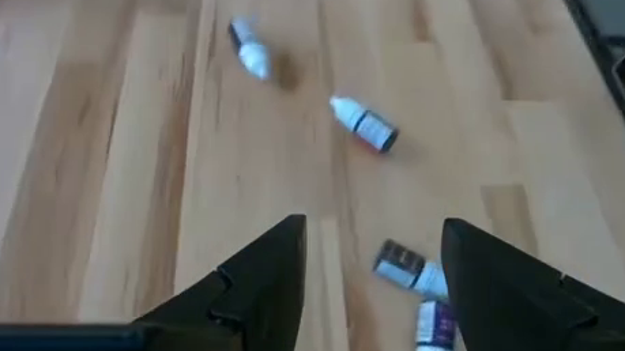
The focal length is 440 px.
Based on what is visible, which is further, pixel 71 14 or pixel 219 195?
pixel 71 14

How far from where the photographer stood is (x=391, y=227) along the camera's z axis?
0.26 meters

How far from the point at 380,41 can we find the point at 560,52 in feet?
0.51

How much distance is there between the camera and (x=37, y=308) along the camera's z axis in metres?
0.23

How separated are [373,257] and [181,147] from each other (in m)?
0.14

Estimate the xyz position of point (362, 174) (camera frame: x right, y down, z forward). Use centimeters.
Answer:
(3.2, -0.1, 27.9)

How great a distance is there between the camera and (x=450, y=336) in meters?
0.22

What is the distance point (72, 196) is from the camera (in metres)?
0.26

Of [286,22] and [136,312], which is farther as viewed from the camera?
[286,22]

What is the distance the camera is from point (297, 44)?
329 mm

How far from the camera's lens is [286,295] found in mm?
86

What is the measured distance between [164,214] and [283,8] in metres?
0.19

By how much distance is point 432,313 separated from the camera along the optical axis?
0.22 m

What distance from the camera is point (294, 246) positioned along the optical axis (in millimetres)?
90

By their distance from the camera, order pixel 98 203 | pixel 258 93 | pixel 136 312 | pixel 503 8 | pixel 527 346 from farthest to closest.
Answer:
pixel 503 8
pixel 258 93
pixel 98 203
pixel 136 312
pixel 527 346

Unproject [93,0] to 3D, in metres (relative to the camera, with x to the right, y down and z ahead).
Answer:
(-0.162, -0.130, 0.332)

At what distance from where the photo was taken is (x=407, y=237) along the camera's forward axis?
26.0 centimetres

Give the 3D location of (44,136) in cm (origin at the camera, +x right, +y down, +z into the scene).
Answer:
(-16.0, -2.3, 27.3)

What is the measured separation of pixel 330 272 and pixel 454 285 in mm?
156

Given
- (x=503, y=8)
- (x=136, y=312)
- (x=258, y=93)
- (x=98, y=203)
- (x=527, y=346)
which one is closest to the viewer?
(x=527, y=346)

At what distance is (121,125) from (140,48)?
0.07m

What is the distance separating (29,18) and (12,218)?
0.512ft

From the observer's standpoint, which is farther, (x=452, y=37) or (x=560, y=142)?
(x=452, y=37)
